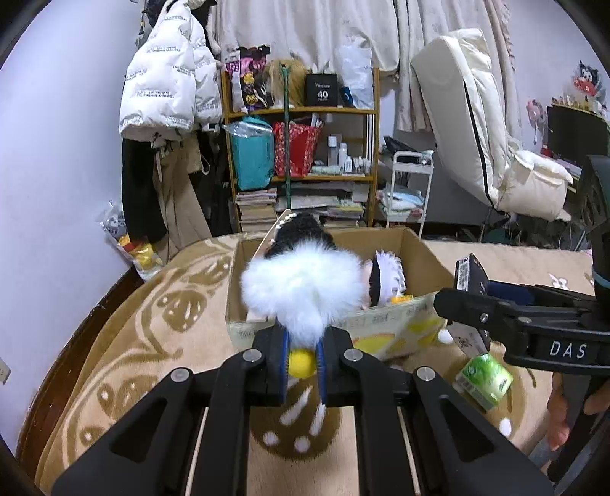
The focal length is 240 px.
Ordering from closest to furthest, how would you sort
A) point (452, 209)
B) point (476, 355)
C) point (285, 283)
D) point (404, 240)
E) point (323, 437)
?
point (285, 283) → point (476, 355) → point (323, 437) → point (404, 240) → point (452, 209)

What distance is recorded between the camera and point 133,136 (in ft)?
1.847

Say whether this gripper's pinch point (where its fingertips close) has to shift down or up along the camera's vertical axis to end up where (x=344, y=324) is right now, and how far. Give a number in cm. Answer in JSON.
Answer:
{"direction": "down", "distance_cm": 3.1}

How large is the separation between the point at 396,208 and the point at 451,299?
3.027ft

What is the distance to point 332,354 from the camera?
0.081 metres

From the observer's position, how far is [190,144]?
0.916 metres

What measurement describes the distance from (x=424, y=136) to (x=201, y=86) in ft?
3.865

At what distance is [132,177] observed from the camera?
752mm

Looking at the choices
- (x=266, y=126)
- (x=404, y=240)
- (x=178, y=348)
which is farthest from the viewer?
(x=266, y=126)

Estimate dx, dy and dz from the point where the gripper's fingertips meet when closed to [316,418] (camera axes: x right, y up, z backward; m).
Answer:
(0.016, -0.146, -0.073)

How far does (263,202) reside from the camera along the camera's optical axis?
1083mm

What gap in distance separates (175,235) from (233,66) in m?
0.825

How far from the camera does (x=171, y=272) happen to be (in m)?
0.460

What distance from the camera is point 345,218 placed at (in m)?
1.178

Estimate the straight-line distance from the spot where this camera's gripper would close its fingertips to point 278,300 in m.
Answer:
0.048

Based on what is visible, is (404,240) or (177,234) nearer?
(404,240)

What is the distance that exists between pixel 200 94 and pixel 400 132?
1.061 metres

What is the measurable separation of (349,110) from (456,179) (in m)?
0.594

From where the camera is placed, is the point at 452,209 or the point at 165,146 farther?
the point at 452,209

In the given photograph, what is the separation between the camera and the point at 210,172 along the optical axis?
107.4cm

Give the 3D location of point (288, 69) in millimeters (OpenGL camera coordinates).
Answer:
(-59, 793, -816)

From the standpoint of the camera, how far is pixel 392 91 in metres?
1.034

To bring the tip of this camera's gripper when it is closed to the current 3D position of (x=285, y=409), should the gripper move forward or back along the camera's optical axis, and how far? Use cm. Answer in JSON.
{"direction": "forward", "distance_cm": 8.1}

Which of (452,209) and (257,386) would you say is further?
(452,209)

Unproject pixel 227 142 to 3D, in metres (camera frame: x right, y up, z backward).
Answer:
(-0.334, 0.483, -0.948)

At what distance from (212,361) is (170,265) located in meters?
0.314

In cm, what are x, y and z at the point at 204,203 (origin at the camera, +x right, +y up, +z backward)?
(-47.5, 22.1, -106.7)
